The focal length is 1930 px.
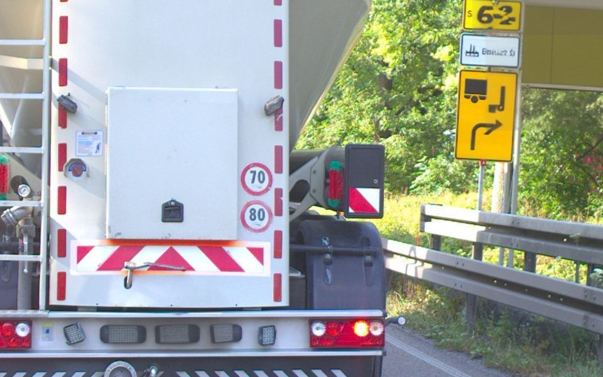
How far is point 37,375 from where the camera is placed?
10.7m

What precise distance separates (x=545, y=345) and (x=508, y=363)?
0.32 m

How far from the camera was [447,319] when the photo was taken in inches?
707

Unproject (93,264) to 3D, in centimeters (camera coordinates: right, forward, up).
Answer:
(-115, 1071, -42)

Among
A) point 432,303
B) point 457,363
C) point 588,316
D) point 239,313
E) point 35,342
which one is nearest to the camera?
point 35,342

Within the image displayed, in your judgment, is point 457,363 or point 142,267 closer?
point 142,267

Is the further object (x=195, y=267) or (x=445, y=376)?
(x=445, y=376)

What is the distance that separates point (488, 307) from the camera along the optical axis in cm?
1748

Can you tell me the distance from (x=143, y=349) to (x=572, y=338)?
5287mm

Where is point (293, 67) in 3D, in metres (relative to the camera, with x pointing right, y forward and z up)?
(-0.05, 10.99, 0.68)

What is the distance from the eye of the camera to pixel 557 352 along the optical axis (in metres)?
15.5

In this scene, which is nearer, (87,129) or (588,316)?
(87,129)

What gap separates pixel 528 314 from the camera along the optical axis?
1679cm

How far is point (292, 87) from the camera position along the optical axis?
11.0 m

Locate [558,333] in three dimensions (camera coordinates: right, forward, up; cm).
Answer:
(208, 1570, -117)

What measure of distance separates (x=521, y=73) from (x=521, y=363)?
5098 mm

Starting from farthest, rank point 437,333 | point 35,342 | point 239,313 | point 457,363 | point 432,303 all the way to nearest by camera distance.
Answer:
point 432,303
point 437,333
point 457,363
point 239,313
point 35,342

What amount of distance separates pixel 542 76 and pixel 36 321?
38.2ft

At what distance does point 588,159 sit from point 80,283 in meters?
25.8

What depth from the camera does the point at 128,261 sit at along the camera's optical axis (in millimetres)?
10671

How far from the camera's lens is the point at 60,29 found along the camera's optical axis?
10928mm

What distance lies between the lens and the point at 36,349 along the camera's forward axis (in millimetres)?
10612

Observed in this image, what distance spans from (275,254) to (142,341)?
2.89ft
